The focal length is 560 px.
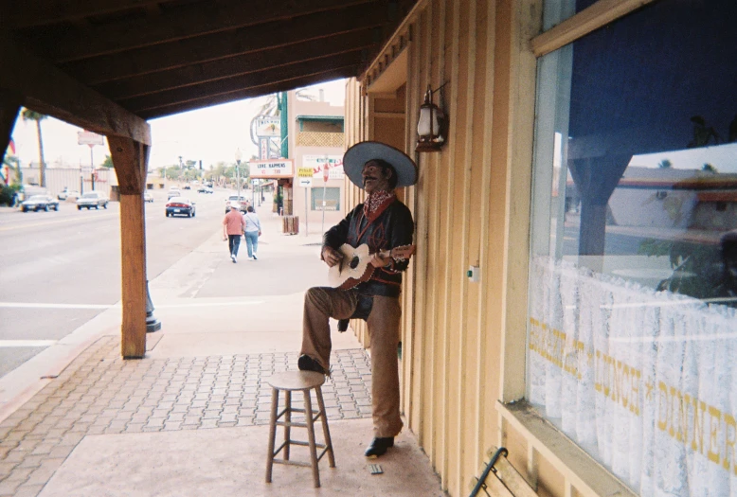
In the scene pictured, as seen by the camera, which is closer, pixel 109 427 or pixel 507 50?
pixel 507 50

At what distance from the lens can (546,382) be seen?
98.4 inches

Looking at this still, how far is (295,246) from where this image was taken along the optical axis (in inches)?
768

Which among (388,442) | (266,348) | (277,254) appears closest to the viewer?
(388,442)

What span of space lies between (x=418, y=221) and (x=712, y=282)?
9.10 ft

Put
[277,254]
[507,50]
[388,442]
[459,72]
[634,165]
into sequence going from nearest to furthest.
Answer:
[634,165], [507,50], [459,72], [388,442], [277,254]

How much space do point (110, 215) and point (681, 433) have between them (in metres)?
39.9

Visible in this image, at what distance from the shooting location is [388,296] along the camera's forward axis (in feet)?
13.3

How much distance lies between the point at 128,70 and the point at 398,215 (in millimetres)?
2405

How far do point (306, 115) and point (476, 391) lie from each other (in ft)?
87.1

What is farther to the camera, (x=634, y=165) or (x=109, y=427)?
(x=109, y=427)

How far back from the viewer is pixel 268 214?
42781 millimetres

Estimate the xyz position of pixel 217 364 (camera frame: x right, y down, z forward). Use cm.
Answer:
(-170, 131, 629)

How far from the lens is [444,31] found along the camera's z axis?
12.0ft

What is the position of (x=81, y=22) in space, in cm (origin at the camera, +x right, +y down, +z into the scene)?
(-179, -141, 349)

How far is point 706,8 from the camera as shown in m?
1.85

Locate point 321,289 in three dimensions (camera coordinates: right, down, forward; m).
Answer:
(-0.34, 0.30, 4.04)

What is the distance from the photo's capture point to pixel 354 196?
7.33 metres

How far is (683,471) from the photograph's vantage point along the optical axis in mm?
1729

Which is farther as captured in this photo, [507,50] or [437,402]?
[437,402]

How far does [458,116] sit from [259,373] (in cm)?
376

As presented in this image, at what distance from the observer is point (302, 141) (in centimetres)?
2875

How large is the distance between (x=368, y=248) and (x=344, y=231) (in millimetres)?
522
